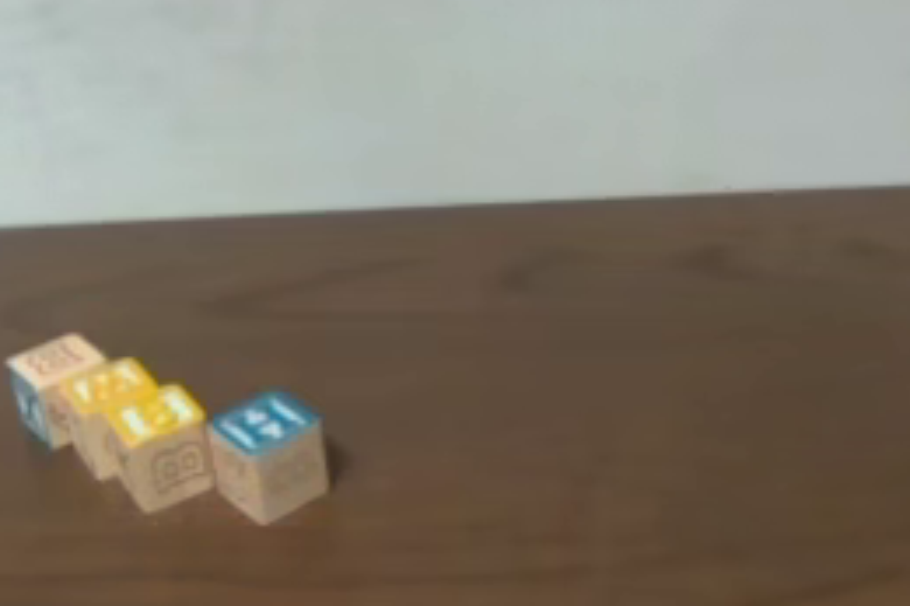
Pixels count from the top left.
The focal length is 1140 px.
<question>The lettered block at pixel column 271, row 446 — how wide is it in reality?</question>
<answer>Roughly 3.8 cm.</answer>
